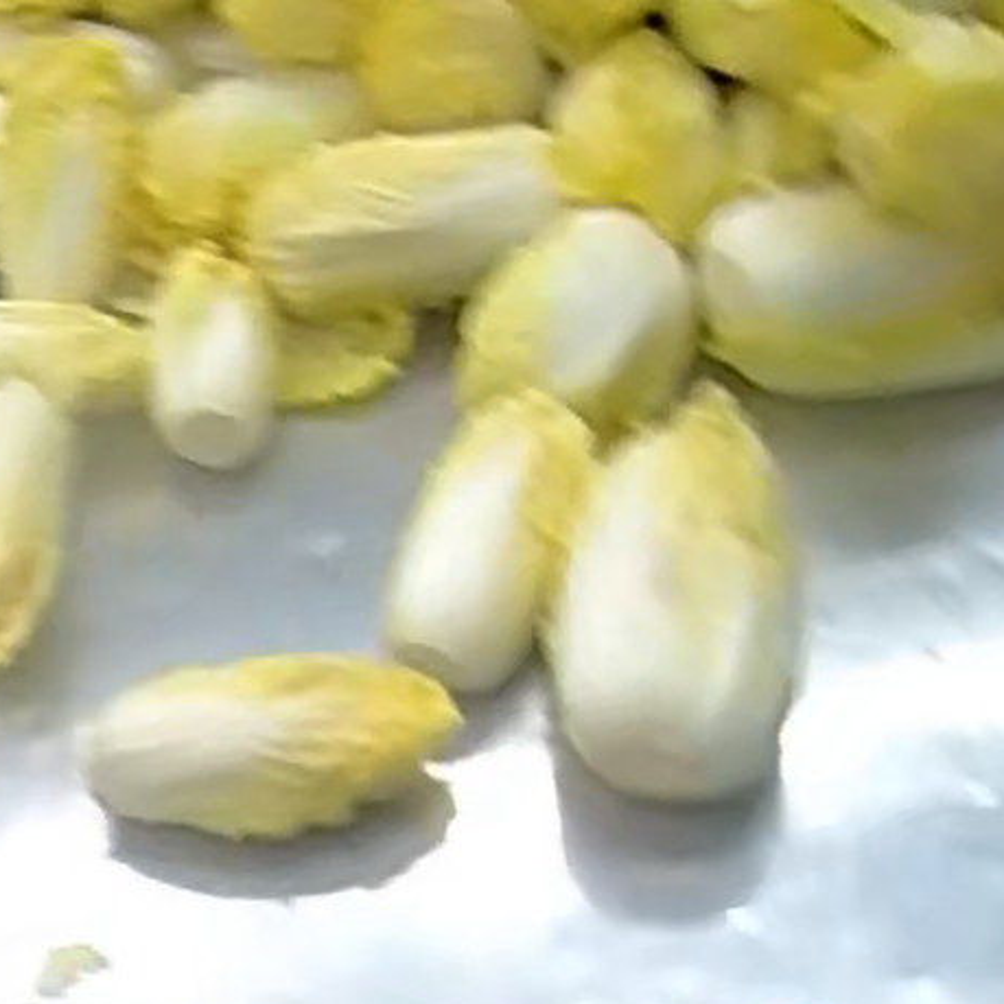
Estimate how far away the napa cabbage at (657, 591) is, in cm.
55.9
